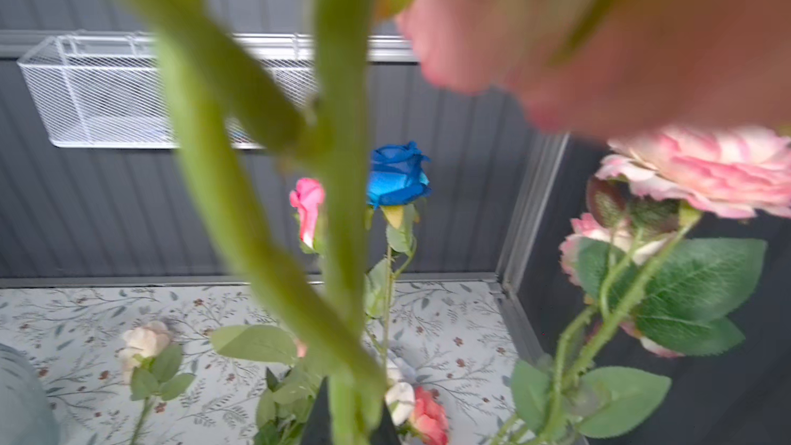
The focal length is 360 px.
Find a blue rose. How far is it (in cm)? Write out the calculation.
Pixel: (400, 183)
Endpoints: (394, 145), (400, 204)
Size in pixels = √((400 − 394)² + (204 − 145)²) = 59 px
Real size ≈ 5.1 cm
Distance from the camera = focal length × real size ÷ size in pixels = 360 × 5.1 ÷ 59 = 31.1 cm
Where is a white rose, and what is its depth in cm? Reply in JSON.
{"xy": [148, 339], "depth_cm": 60.3}
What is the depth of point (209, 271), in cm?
80.9
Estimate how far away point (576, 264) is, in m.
0.211
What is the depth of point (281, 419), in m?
0.527
